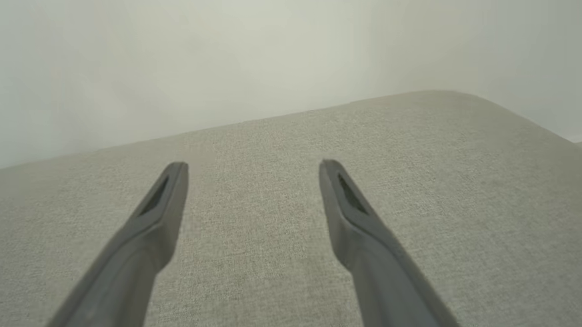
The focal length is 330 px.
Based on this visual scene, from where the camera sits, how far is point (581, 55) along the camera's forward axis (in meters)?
0.663

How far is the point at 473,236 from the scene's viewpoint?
23.2cm

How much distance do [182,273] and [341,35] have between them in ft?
1.654

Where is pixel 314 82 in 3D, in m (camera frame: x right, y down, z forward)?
(0.043, -0.152, 0.619)

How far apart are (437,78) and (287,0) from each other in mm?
322

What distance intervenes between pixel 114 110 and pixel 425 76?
596 mm

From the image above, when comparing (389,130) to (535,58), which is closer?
(389,130)

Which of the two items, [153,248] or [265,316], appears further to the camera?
[265,316]

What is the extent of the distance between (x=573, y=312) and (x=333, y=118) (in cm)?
29.4

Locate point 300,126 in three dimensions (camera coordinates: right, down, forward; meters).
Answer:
(0.011, -0.047, 0.414)

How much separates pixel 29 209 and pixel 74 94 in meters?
0.334

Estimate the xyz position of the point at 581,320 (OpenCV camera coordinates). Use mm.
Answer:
(155, 84, 178)

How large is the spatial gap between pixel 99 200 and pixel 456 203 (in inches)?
12.51

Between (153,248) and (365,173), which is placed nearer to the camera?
(153,248)

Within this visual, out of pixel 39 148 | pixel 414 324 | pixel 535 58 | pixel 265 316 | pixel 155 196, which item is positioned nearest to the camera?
pixel 414 324

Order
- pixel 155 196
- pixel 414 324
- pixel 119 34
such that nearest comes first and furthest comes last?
pixel 414 324 → pixel 155 196 → pixel 119 34

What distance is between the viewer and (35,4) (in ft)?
1.602

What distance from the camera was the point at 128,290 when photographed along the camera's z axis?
2.61 inches

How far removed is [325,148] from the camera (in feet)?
1.137

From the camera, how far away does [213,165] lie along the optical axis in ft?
1.116

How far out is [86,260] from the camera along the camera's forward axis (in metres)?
0.238

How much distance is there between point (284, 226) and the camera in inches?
9.89

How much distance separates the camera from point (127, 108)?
1.933 ft
